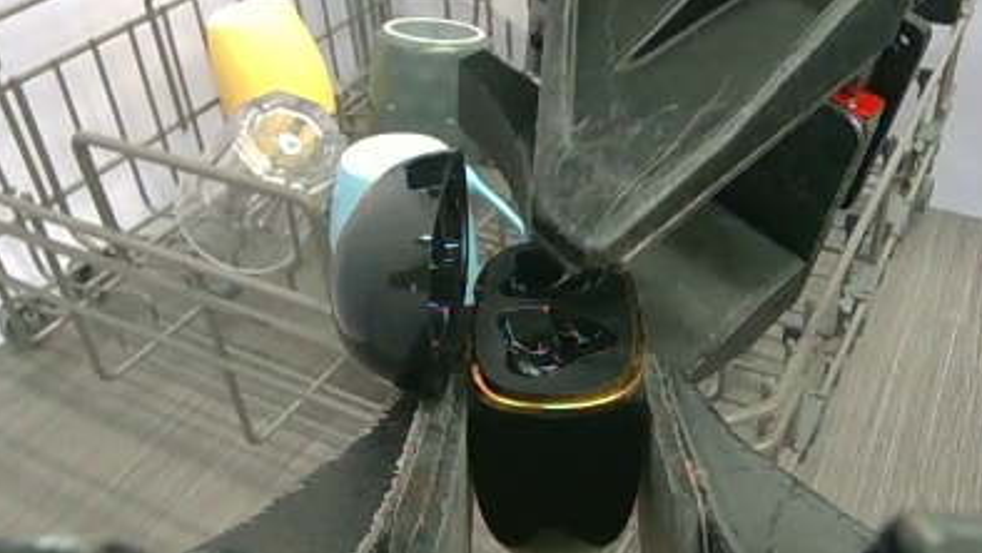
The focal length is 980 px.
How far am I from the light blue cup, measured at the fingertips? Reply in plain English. The straight-line distance between the gripper tips and the light blue cup is 38.7 centimetres.
